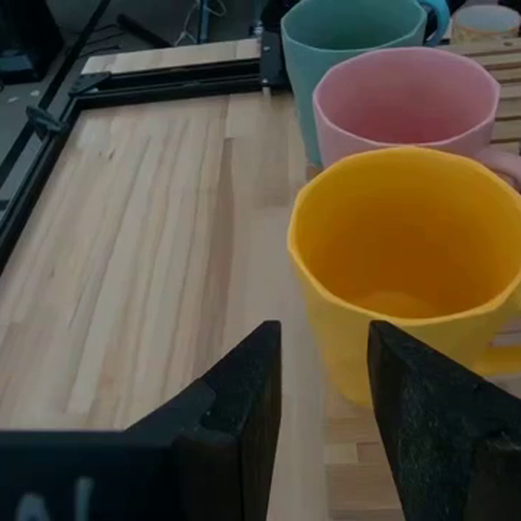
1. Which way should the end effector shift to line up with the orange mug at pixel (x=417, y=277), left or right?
Should be right.
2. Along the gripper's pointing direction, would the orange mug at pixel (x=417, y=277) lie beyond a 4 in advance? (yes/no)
Yes.
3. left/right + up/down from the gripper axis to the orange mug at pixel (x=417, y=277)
The gripper should go 2.1 in right and 1.2 in down.
